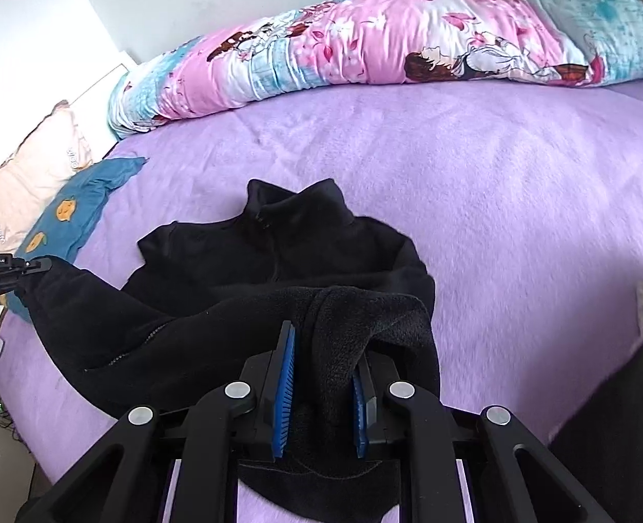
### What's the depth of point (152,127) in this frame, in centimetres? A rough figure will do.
Around 99 cm.

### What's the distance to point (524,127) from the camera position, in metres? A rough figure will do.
About 0.43 m from the camera.

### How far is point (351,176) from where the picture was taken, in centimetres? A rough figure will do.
50 cm from the camera.

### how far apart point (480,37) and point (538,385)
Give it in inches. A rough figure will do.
Around 26 in, point to point.

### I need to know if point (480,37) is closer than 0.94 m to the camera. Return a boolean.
true

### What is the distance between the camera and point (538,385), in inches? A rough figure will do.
It's about 9 in away.

